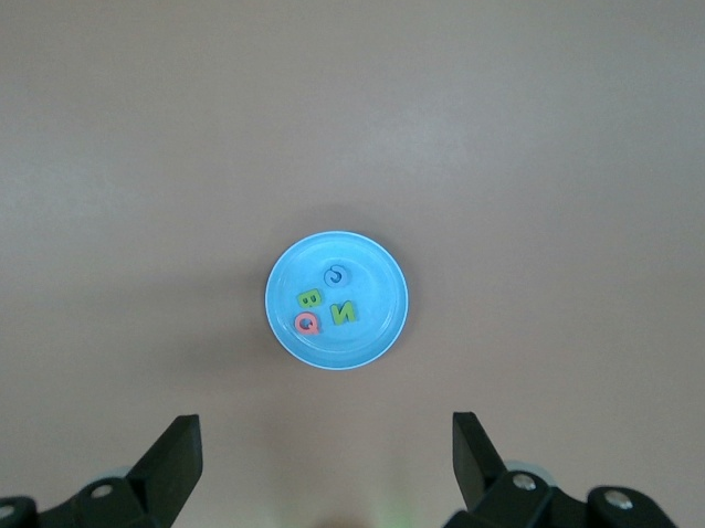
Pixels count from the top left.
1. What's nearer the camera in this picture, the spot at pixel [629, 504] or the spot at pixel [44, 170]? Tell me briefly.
The spot at pixel [629, 504].
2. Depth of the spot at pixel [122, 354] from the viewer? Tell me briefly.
Approximately 634 mm.
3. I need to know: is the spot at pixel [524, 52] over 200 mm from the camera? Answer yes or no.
Yes.
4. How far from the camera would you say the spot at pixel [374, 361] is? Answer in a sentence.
The spot at pixel [374, 361] sits about 631 mm away.
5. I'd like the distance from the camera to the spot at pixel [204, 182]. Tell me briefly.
Looks like 594 mm.
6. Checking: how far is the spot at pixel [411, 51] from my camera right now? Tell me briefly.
Depth: 564 mm.
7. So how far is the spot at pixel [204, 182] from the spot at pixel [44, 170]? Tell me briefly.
Close to 225 mm.
